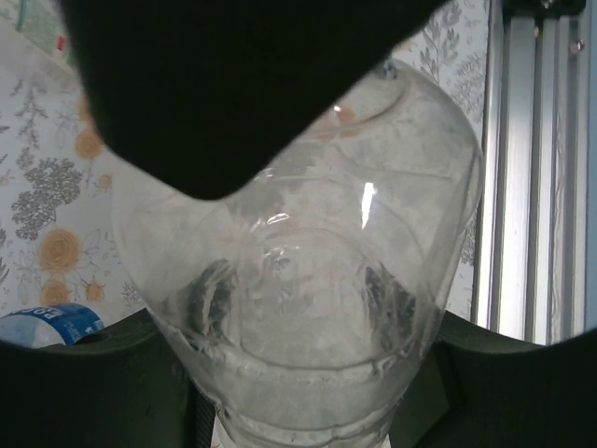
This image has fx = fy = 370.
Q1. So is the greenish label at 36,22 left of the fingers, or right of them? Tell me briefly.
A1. To line up with the greenish label at 36,22, the gripper must shift left.

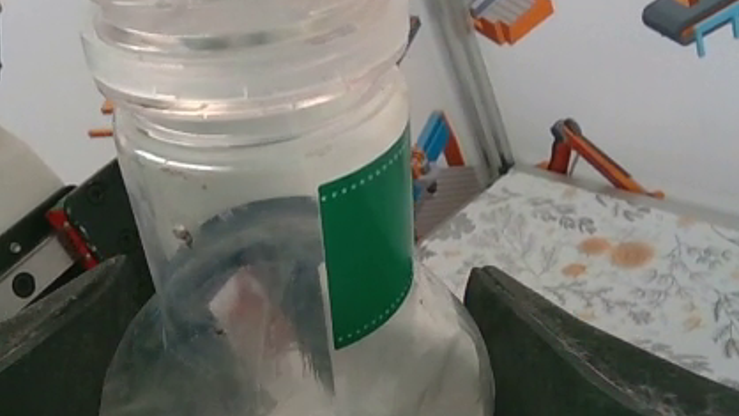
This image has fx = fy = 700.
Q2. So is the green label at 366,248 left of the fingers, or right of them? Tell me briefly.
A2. To line up with the green label at 366,248, the gripper must shift right.

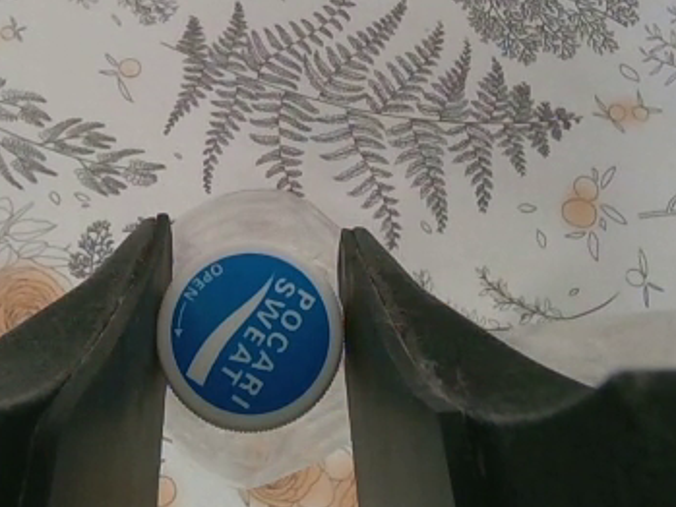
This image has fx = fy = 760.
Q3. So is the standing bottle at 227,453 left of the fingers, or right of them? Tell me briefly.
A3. To line up with the standing bottle at 227,453, the gripper must shift left.

